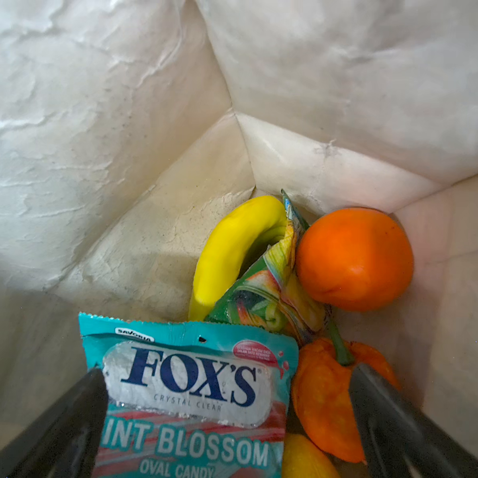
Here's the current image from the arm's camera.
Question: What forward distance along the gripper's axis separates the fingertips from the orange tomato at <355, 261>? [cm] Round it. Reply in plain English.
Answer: The approach depth from the fingertips to the orange tomato at <355, 261> is about 9 centimetres.

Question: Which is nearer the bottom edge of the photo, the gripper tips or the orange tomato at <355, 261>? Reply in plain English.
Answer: The gripper tips are closer to the bottom edge than the orange tomato at <355, 261>.

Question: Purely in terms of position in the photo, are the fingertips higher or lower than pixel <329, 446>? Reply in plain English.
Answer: The fingertips are higher in the photo.

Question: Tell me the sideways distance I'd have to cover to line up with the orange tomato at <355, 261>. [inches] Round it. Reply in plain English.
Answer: The TCP must translate sideways to align with the orange tomato at <355, 261>, by 3 inches right.

